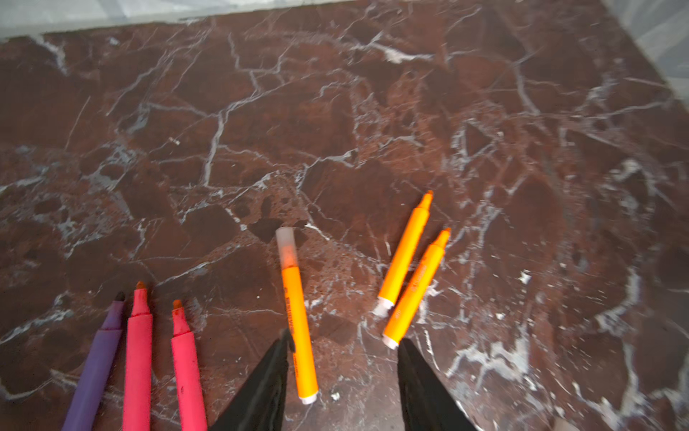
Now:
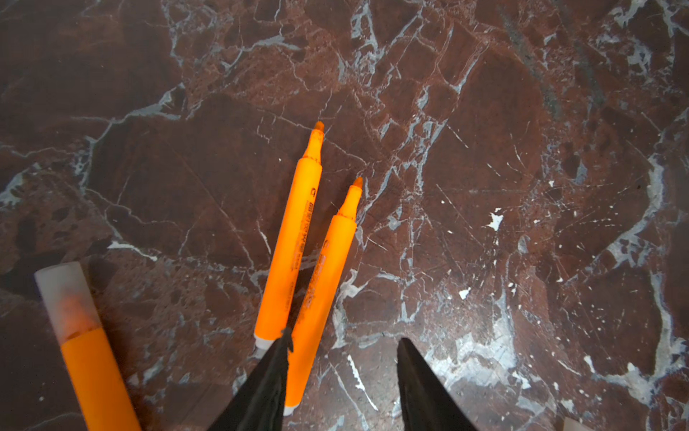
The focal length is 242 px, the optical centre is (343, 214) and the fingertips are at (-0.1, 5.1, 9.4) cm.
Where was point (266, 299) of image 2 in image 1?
[390, 279]
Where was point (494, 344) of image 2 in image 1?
[515, 354]
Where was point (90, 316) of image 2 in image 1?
[296, 259]
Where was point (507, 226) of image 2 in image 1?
[531, 283]
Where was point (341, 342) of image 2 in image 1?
[422, 320]
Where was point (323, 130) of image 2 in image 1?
[432, 195]
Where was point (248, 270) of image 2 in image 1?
[376, 261]
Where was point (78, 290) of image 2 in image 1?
[292, 243]
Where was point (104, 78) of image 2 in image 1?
[318, 135]
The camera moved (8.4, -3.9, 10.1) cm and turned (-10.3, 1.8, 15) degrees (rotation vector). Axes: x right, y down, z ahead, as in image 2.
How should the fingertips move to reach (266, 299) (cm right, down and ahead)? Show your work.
Match in image 1: (390, 279)
Lens distortion: small
Without the rotation = (390, 279) rotated by (10.3, -1.8, -15) degrees = (390, 221)
Shift in x = 390 - 266 = 124 px
Pixels from centre = 390 - 343 = 47 px
Depth = (focal length · move right - pixels from centre · move ahead) / shift = (242 · 8.4 - 47 · 10.1) / 124 = (2032.8 - 474.7) / 124 = 1558.1 / 124 = 12.6 cm
Right of the camera ≈ -4.0 cm
Down from the camera ≈ 4.1 cm
Offset = (right, down, depth) - fingertips = (-4.0, 4.1, 12.6) - (-0.1, 5.1, 9.4) = (-3.9, -1.0, 3.2) cm
Between the fingers? no
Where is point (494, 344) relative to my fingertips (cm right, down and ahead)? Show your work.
Match in image 1: (515, 354)
Lens distortion: small
Without the rotation = (515, 354) rotated by (10.3, -1.8, -15) degrees = (515, 256)
Shift in y = 256 - 344 = -88 px
Pixels from centre = 256 - 214 = 42 px
Depth = (focal length · move down - pixels from centre · move ahead) / shift = (242 · (-3.9) - 42 · 10.1) / (-88) = (-943.8 - 424.2) / (-88) = -1368 / (-88) = 15.5 cm
Right of the camera ≈ 9.7 cm
Down from the camera ≈ 7.8 cm
Offset = (right, down, depth) - fingertips = (9.7, 7.8, 15.5) - (-0.1, 5.1, 9.4) = (9.8, 2.7, 6.1) cm
Between the fingers? no
